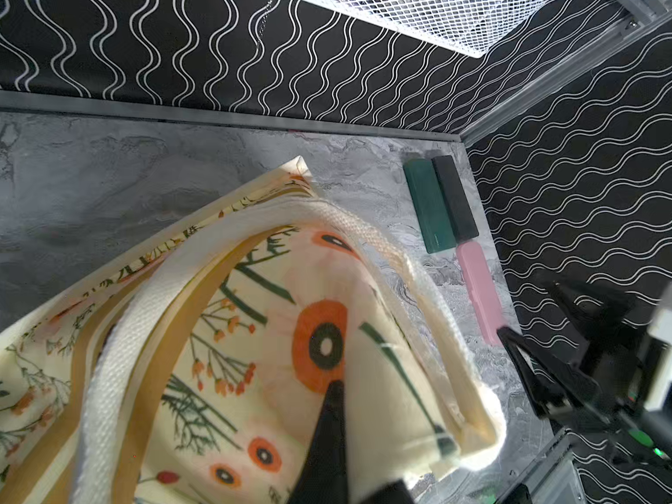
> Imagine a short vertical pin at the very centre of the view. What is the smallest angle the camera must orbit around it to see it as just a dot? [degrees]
31 deg
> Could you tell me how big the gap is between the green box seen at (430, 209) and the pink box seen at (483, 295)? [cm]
2.5 cm
